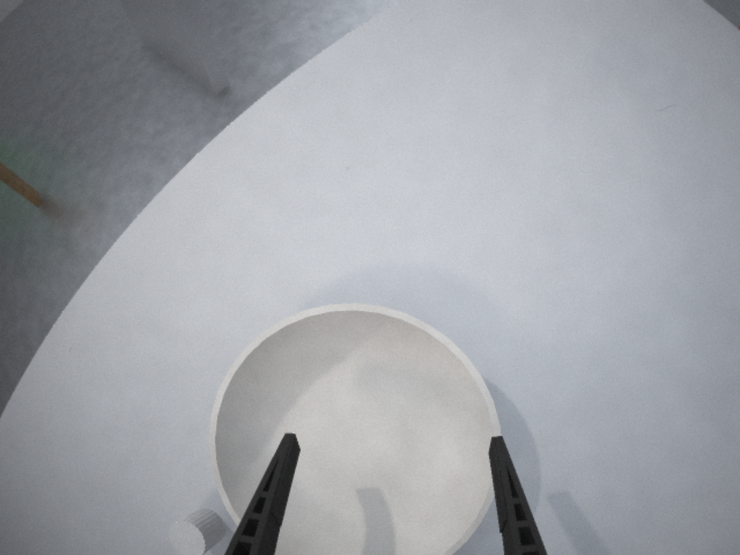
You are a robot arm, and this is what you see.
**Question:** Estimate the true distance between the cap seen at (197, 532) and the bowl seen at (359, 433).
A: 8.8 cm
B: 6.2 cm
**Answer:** A

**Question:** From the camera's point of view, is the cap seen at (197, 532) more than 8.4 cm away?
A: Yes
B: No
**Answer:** A

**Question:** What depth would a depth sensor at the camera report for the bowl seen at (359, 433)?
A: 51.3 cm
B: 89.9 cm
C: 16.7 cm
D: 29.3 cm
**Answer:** C

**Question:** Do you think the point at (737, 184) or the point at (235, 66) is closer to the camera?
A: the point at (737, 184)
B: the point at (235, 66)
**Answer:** A

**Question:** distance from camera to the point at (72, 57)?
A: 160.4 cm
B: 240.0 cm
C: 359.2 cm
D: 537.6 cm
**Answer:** A

